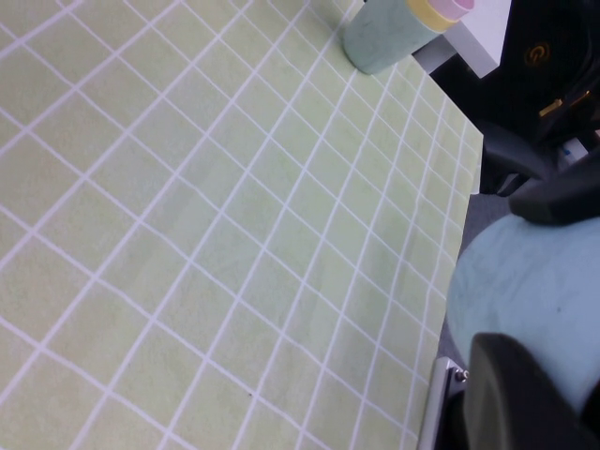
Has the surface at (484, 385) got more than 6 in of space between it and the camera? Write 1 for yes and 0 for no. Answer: 0
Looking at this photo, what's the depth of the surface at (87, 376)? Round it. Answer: 27 cm
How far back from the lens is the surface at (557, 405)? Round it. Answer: 8 cm
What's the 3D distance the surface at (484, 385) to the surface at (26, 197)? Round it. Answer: 25 cm
